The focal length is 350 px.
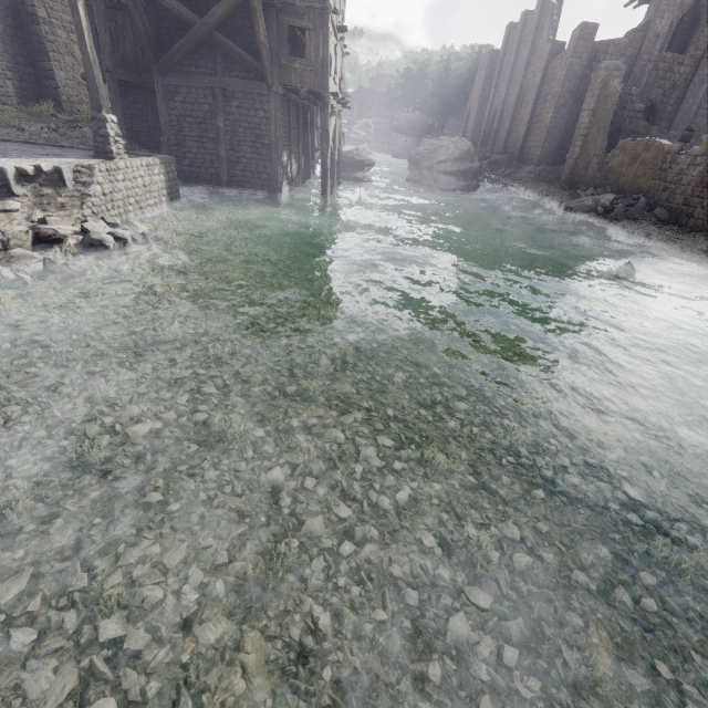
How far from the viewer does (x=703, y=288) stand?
11.6m

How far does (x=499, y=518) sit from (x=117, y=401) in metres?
5.13

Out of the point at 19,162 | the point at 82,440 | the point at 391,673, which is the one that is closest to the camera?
the point at 391,673

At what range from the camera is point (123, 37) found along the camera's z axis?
16609 millimetres

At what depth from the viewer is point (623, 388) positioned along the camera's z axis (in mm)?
6762

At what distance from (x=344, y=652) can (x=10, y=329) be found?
270 inches

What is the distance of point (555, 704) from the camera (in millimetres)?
2715

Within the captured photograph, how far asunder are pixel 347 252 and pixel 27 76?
82.1 ft

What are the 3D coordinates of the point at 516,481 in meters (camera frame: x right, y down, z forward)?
(2.09, 1.65, 4.56)

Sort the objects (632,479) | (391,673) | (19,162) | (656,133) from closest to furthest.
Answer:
(391,673) < (632,479) < (19,162) < (656,133)

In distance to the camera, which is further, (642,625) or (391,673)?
(642,625)

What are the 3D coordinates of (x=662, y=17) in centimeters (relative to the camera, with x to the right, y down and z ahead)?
(2143, -2343, 2462)

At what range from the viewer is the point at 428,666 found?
2.85 metres

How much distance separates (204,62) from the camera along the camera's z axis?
1494 centimetres

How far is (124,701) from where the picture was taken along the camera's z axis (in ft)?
8.12

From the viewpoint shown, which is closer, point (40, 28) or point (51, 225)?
point (51, 225)

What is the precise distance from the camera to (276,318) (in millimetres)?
7512

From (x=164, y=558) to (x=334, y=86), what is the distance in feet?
72.1

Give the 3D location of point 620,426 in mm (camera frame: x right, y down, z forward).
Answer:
(4351, 1185, 5789)

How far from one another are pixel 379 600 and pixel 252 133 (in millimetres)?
18431

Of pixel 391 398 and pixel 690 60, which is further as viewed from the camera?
pixel 690 60

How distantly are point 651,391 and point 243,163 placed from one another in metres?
17.7

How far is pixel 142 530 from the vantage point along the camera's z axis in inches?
136
